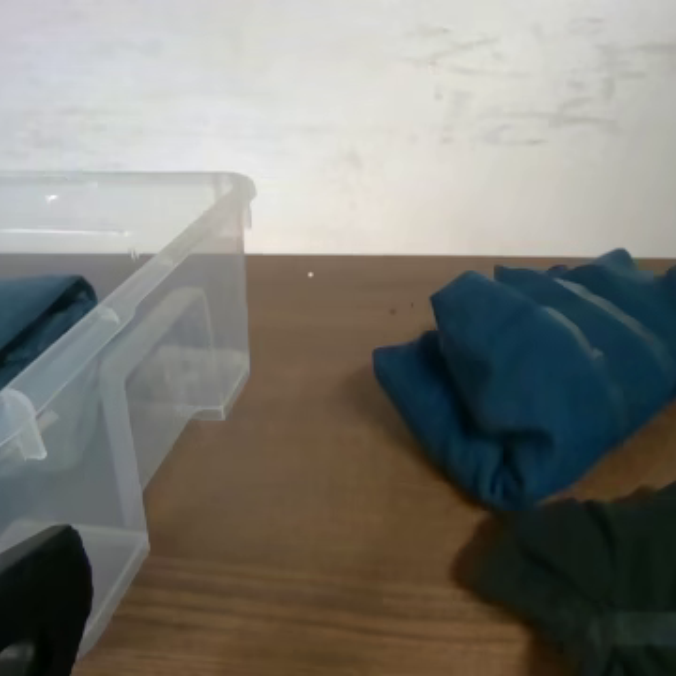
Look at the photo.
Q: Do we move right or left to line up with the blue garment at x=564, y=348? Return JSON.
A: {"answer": "right"}
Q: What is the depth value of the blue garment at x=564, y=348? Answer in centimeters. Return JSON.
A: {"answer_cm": 30}
